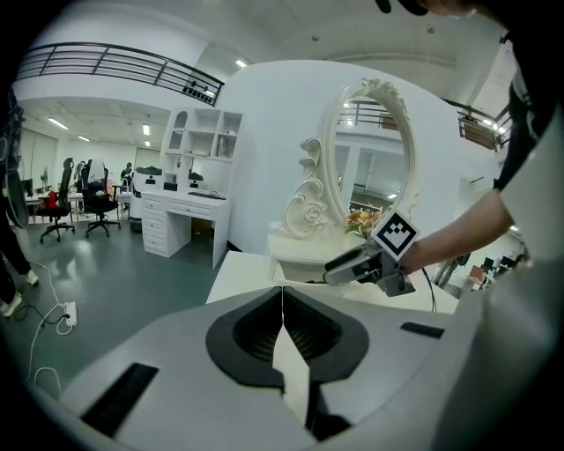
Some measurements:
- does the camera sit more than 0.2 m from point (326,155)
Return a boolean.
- true
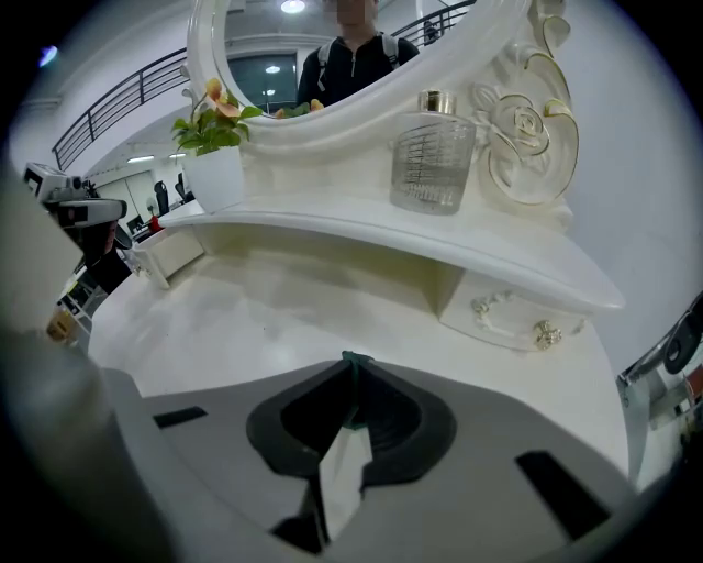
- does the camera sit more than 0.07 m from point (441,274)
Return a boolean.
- true
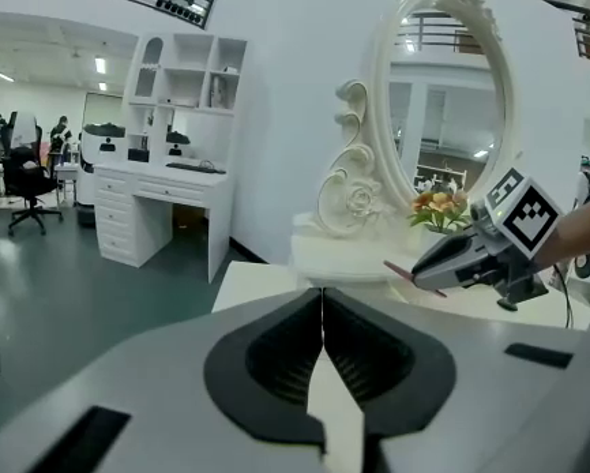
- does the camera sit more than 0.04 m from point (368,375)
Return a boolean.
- true
